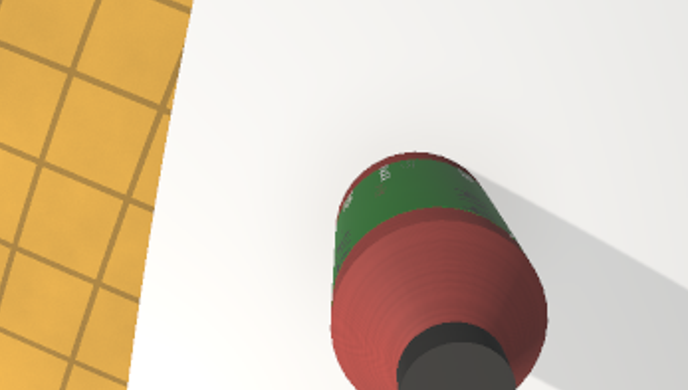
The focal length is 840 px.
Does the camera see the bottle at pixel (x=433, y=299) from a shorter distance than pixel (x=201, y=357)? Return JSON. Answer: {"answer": true}
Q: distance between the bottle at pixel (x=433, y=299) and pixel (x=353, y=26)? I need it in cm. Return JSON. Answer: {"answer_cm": 15}
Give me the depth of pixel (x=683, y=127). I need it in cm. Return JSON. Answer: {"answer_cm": 34}
